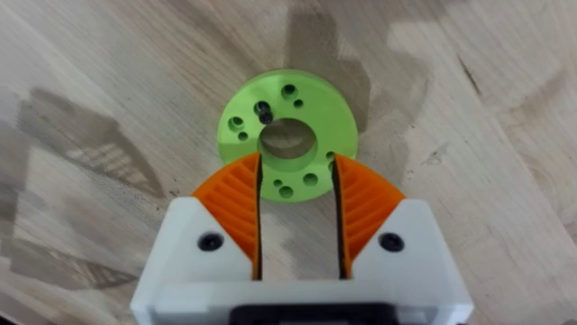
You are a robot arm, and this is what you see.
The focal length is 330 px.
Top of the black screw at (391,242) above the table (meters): 0.122
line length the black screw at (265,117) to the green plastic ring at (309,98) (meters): 0.028
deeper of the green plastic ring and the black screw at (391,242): green plastic ring
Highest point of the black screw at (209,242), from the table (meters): 0.122
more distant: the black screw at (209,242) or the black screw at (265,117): black screw at (265,117)
